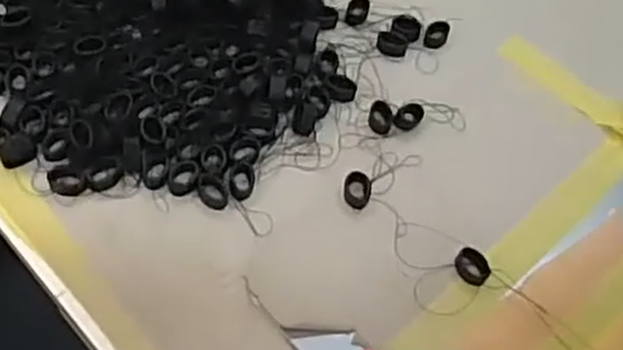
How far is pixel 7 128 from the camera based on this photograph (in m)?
0.43

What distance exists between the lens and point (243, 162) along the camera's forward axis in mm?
443

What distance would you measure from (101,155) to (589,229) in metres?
0.29

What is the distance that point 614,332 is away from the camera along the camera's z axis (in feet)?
1.34

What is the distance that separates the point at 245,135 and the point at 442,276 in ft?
0.46

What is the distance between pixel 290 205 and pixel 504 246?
122 millimetres

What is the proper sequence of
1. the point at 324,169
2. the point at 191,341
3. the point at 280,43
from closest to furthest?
the point at 191,341, the point at 324,169, the point at 280,43

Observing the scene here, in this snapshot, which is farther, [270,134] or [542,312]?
[270,134]

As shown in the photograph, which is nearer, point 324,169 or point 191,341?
point 191,341

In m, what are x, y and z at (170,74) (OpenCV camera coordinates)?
(-0.087, -0.062, 0.470)

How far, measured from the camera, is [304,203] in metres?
0.43

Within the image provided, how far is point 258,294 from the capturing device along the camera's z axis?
0.40 metres

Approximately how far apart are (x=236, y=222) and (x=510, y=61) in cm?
22.3

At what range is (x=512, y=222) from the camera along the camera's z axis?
43.4 cm

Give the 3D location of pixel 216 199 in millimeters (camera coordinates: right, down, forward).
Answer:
(-54, 14, 430)

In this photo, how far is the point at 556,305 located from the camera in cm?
41.2

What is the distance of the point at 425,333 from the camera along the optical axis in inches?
15.64

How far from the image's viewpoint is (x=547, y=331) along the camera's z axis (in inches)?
15.87

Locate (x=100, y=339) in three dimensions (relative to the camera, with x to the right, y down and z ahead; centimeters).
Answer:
(-10.8, 8.4, 38.4)

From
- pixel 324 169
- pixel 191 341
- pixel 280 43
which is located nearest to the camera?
pixel 191 341

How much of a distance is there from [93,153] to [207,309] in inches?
4.35

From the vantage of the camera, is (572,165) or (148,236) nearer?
(148,236)

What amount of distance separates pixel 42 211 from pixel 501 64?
12.08 inches
